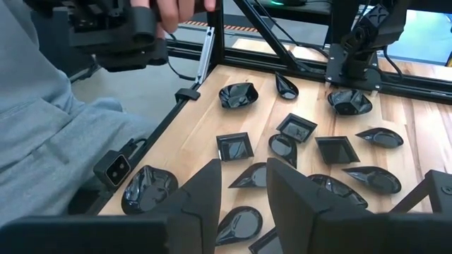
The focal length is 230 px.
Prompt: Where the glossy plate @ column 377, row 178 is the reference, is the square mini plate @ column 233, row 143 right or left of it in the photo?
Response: left

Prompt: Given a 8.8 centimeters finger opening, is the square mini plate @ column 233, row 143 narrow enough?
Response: yes

